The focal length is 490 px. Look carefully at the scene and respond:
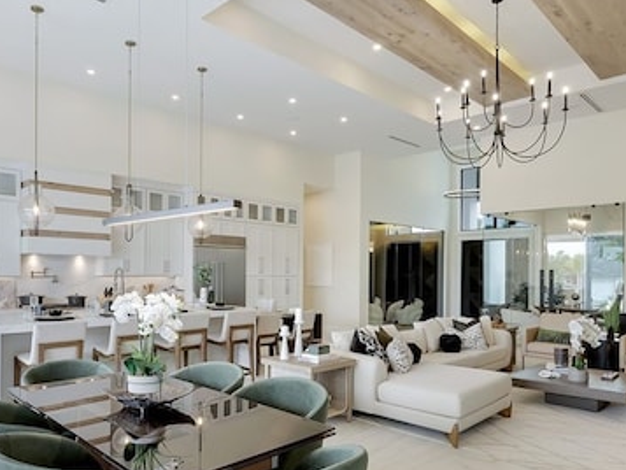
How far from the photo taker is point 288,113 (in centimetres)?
805

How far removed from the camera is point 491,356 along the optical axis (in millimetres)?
6439

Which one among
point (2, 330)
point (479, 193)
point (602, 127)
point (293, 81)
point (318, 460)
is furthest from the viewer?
point (479, 193)

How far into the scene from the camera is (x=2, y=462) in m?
1.41

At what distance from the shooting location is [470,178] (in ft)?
43.8

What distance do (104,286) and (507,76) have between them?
6493 millimetres

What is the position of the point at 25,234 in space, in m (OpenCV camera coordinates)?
(-3.83, -0.01, 6.27)

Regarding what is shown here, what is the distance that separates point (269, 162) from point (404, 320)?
178 inches

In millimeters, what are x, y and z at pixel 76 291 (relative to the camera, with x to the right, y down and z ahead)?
(-3512, 847, 6969)

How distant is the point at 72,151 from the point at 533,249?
27.2 ft

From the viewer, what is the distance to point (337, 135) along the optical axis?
9356 mm

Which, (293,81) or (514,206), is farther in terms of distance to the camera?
(514,206)

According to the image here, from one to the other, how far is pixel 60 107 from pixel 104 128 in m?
0.65

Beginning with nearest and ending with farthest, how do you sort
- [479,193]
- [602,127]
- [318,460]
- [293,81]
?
[318,460] < [293,81] < [602,127] < [479,193]

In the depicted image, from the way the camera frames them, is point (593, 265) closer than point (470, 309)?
Yes

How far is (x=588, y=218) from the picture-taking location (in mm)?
8877

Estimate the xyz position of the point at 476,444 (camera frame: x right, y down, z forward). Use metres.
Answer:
(1.34, 1.75, 4.10)

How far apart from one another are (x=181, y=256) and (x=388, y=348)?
444 centimetres

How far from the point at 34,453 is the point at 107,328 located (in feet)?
11.8

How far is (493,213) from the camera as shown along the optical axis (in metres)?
9.73

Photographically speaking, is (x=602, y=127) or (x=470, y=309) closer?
(x=602, y=127)

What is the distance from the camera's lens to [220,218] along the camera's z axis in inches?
334

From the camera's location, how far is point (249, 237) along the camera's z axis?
29.8ft
